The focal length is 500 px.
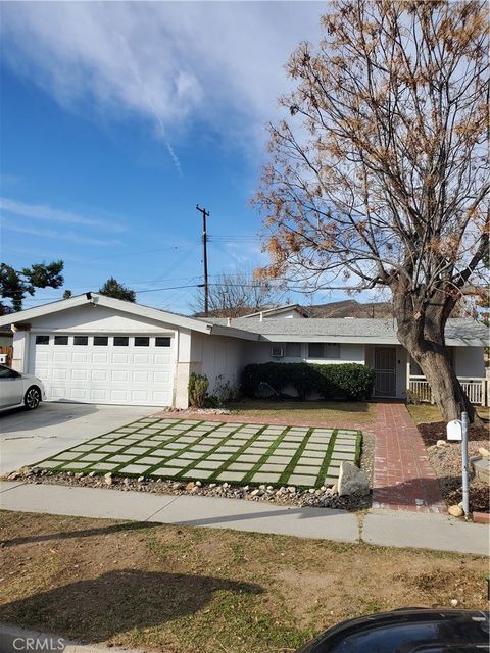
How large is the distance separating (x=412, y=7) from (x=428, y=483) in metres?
8.40

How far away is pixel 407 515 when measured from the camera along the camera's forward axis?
5.89 meters

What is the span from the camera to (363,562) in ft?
14.8

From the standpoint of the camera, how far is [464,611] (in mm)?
2371

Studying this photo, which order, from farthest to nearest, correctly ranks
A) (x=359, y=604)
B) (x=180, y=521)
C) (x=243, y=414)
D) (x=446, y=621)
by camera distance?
(x=243, y=414), (x=180, y=521), (x=359, y=604), (x=446, y=621)

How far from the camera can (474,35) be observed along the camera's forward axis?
30.2 ft

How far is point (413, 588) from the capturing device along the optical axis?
3.96 metres

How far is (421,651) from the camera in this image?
1958 millimetres

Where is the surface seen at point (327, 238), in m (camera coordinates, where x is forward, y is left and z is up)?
(11.41, -1.88, 2.02)

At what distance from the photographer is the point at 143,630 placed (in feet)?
11.3

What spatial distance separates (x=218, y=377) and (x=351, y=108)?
9976 millimetres

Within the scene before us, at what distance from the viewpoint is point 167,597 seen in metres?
3.88

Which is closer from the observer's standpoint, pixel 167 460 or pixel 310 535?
pixel 310 535

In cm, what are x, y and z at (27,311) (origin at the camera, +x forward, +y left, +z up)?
(1522, 666, 45)

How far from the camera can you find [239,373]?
20125 millimetres

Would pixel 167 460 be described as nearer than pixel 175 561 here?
No

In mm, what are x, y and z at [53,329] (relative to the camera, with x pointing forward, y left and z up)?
(15602, 5993, -80)

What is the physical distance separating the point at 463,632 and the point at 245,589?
7.39 ft

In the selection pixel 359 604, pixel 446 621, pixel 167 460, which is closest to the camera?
pixel 446 621

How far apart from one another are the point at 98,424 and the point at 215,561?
7.88 m

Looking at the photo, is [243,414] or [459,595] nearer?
[459,595]

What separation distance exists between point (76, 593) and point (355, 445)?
6.82 meters

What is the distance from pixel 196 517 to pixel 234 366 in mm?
13700
